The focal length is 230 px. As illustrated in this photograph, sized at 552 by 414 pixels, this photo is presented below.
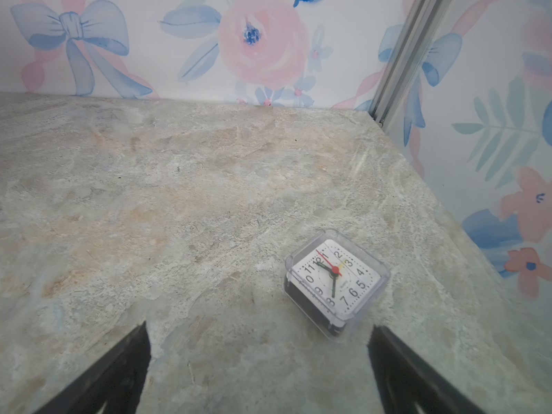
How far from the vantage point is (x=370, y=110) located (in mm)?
471

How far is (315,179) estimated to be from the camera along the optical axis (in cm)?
28.5

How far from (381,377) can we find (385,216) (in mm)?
196

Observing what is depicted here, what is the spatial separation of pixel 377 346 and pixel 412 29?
0.455 m

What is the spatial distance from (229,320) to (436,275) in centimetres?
18.8

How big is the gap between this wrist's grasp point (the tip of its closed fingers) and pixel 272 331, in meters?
0.080

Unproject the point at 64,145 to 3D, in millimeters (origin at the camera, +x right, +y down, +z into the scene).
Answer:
(-252, -69, 260)

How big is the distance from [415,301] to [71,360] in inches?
9.93

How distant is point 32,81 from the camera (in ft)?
1.109

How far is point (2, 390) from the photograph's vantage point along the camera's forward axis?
0.398 feet

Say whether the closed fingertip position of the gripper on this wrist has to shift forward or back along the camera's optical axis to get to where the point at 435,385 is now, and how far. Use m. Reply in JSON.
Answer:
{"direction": "back", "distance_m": 0.028}

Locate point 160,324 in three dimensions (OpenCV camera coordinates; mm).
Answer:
(-81, 77, 157)

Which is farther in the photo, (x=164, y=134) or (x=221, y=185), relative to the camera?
(x=164, y=134)

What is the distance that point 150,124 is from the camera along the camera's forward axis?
0.311m

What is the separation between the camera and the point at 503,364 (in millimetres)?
180

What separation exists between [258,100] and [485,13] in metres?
0.318

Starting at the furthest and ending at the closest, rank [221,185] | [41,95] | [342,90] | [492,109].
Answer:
[342,90] > [41,95] > [492,109] > [221,185]

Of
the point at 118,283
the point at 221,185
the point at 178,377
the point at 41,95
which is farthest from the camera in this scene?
the point at 41,95

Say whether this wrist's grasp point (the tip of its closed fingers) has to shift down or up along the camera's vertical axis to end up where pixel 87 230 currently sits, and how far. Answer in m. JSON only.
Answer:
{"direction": "up", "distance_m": 0.031}

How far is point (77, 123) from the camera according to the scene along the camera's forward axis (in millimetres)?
289

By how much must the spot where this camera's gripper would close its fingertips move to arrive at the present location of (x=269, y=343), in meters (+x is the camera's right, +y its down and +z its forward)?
(0.002, 0.038, 0.067)

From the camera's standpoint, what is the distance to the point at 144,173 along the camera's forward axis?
0.250 meters

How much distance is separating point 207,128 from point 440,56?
360mm

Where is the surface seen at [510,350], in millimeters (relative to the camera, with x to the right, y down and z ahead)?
(176, 101, 187)

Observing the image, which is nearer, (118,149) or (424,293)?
(424,293)

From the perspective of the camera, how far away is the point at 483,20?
30.8 cm
